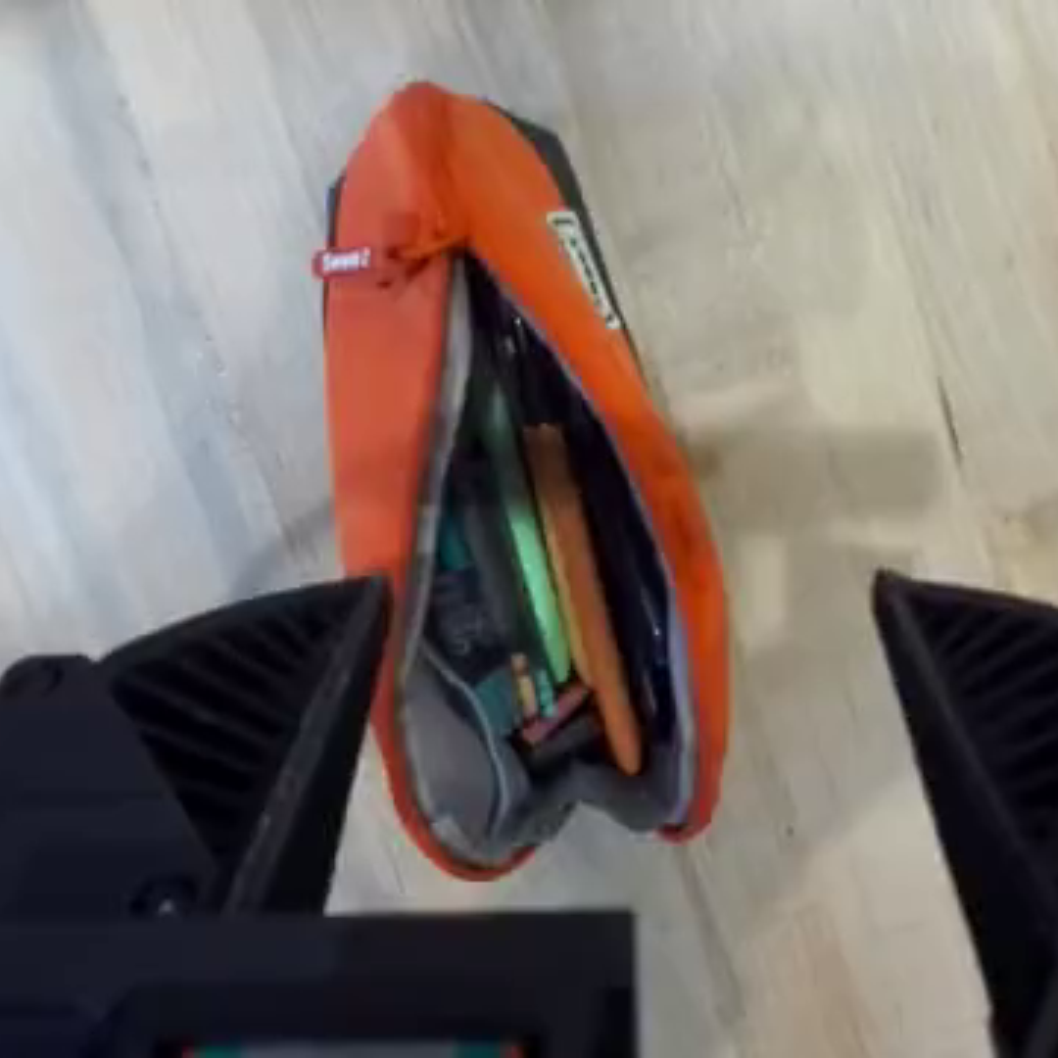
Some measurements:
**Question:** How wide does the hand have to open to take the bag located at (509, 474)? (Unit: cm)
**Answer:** 9.5 cm or so.

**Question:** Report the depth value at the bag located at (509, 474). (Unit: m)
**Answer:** About 0.325 m.

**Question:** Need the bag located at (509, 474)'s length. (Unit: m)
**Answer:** 0.214 m.

